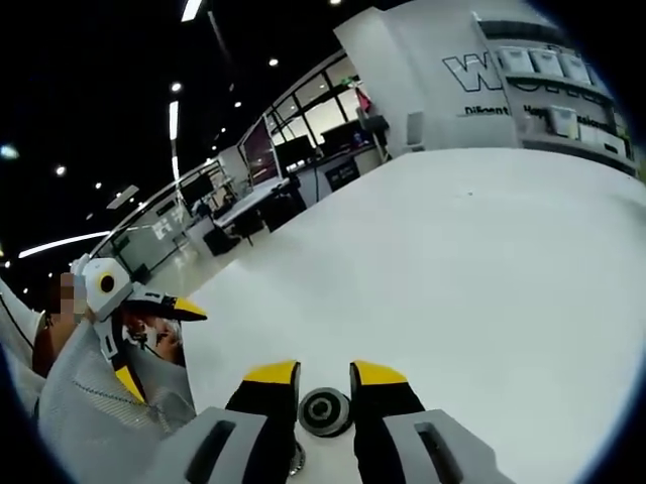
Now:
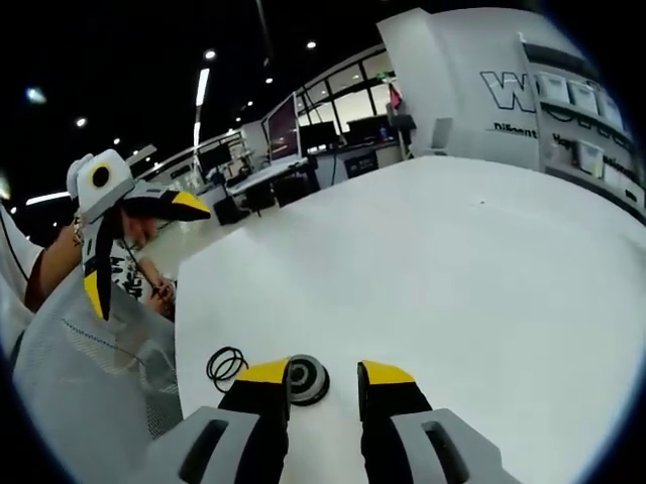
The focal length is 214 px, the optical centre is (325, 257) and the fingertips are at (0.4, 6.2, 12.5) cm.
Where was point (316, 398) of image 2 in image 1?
[339, 431]
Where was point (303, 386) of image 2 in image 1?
[327, 421]
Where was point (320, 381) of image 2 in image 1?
[344, 415]
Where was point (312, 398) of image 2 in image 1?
[336, 431]
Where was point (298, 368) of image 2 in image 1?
[321, 402]
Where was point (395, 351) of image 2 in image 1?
[399, 362]
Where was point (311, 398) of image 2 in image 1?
[335, 431]
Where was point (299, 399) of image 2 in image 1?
[323, 433]
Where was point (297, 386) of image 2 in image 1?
[321, 421]
